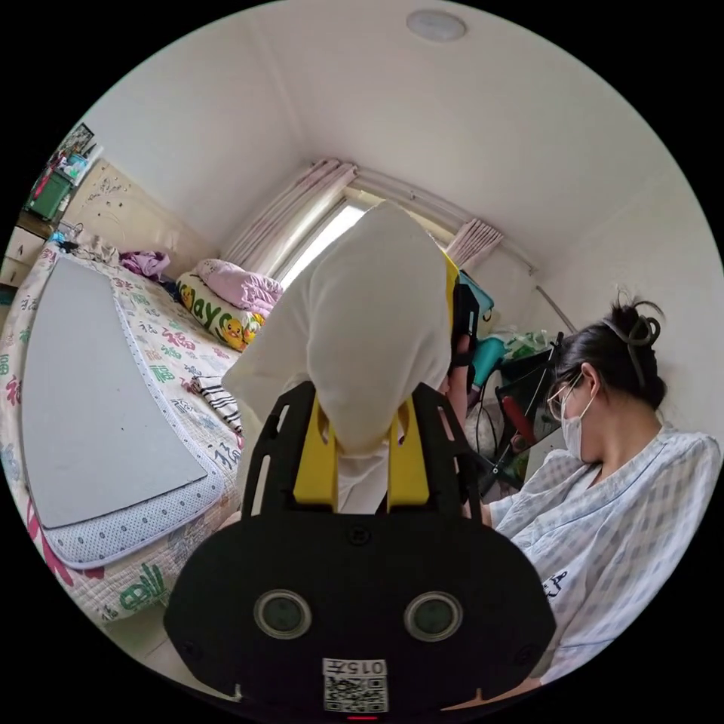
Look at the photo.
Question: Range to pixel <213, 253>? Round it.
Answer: Around 1.82 m.

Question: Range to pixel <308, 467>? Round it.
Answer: Around 0.07 m.

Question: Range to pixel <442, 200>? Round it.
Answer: Around 1.72 m.

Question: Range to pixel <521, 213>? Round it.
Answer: Around 1.30 m.

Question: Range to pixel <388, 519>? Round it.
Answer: Around 0.05 m.

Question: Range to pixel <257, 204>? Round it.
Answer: Around 1.88 m.

